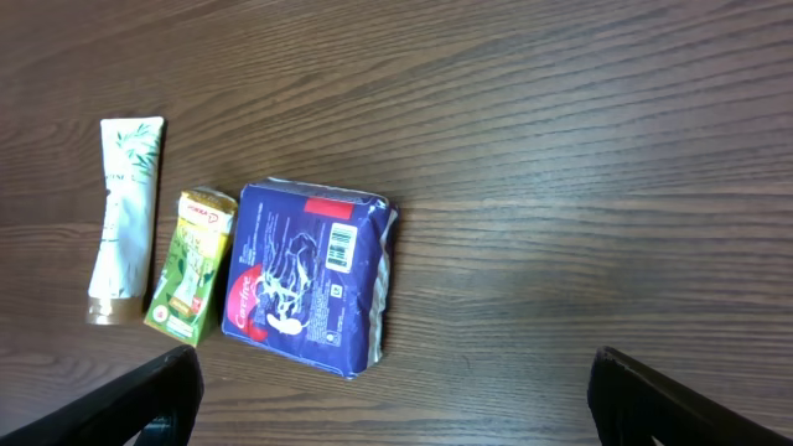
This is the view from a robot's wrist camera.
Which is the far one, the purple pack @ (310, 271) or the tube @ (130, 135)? The tube
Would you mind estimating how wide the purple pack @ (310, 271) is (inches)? 4.9 inches
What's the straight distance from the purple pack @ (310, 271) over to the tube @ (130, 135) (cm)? 28.0 centimeters
